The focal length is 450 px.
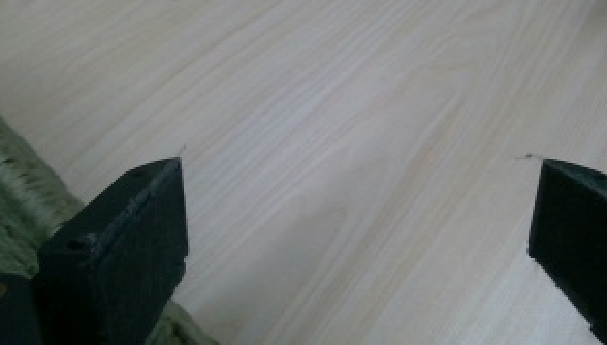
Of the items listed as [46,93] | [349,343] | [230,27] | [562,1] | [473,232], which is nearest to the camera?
[349,343]

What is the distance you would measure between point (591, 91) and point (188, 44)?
0.896ft

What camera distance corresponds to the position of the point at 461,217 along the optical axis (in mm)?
249

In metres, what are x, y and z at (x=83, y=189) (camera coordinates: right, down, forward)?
(-0.117, 0.009, 0.244)

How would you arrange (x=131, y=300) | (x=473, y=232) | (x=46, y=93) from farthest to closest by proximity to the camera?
(x=46, y=93) → (x=473, y=232) → (x=131, y=300)

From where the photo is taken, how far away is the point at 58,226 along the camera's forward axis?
111mm

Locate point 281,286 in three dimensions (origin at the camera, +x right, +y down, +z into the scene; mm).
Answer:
(-11, 56, 227)

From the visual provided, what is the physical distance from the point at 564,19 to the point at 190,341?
35.1 cm

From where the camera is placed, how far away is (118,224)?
0.240 ft

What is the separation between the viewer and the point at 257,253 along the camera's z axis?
0.23 meters

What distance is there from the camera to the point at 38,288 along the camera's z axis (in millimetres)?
67

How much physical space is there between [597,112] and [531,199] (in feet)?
0.29

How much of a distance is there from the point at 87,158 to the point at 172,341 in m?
0.18

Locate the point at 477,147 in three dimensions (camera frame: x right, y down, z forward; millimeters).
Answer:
(107, -15, 270)

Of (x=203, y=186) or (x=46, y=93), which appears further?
(x=46, y=93)

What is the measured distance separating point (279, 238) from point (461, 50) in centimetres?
18.4

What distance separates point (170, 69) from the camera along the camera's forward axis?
0.923 feet

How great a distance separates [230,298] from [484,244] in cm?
13.8

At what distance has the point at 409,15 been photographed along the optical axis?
31.7cm

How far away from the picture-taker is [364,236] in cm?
24.1

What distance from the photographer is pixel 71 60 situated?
280mm

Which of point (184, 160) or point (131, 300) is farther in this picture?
point (184, 160)

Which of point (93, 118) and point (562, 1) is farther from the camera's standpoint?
point (562, 1)
